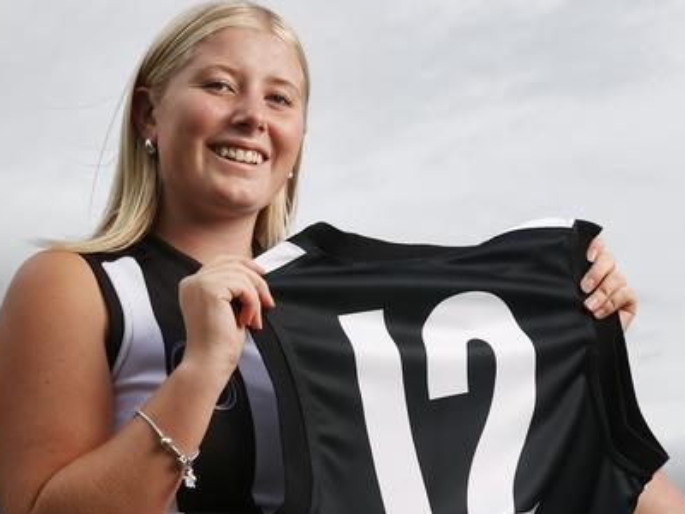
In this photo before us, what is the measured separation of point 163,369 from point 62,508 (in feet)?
1.25

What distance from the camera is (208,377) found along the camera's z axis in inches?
98.5

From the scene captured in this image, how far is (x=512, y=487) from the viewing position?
307 centimetres

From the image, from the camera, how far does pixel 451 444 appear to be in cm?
306

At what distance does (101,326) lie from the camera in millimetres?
2794

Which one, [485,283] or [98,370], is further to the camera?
[485,283]

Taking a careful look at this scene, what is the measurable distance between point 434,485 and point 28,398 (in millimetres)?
895

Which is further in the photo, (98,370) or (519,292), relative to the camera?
(519,292)

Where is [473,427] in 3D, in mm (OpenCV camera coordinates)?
(296, 385, 3105)

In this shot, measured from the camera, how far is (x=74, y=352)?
2.71m

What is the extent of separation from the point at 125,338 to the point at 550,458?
3.35 ft

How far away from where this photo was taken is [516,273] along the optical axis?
3368 mm

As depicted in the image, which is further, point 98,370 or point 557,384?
point 557,384

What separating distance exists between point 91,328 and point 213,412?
0.30m

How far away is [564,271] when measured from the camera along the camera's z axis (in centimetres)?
338

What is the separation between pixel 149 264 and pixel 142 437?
0.62 m

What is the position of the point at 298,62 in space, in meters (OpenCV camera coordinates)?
(-0.10, -0.46, 3.24)

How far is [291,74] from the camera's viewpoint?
3169mm

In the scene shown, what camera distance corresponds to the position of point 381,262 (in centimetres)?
322

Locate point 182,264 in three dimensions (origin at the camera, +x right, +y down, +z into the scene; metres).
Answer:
(-0.35, 0.02, 3.06)

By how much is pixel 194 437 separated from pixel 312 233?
804mm
